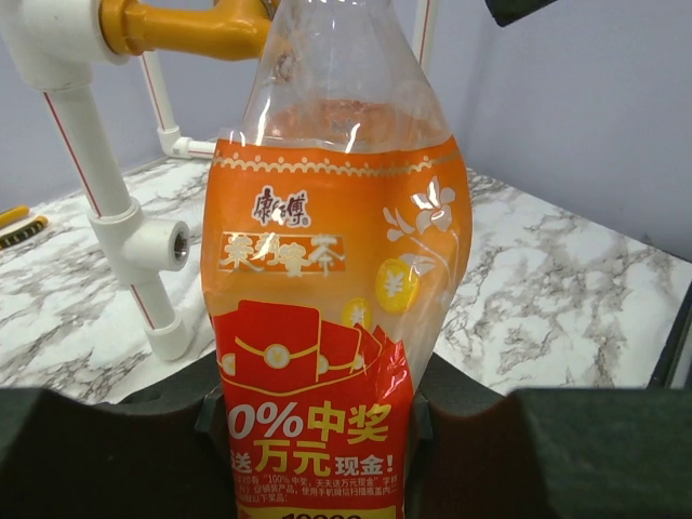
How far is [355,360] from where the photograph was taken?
73mm

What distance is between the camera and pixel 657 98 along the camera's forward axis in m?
0.531

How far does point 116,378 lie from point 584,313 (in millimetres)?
497

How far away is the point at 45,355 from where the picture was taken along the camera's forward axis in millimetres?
406

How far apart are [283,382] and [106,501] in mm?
32

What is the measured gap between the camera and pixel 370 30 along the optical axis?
8.8cm

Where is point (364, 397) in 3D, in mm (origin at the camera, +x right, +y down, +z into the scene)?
(3, 23, 74)

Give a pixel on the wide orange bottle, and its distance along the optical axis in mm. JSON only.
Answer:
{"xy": [324, 269], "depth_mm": 72}

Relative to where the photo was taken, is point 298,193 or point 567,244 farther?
point 567,244

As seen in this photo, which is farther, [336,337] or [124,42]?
[124,42]

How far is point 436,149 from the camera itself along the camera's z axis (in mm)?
89

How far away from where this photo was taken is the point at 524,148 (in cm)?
67.8

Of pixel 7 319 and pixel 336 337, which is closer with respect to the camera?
pixel 336 337

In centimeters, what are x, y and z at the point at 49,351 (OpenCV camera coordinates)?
(-29.4, 8.5, 41.0)

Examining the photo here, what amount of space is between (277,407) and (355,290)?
2.5 centimetres

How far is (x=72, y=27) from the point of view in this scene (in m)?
0.196

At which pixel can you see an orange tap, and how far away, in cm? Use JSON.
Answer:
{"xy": [195, 28], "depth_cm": 20.3}

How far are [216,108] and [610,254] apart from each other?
663 mm

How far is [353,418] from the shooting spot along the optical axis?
0.074 meters
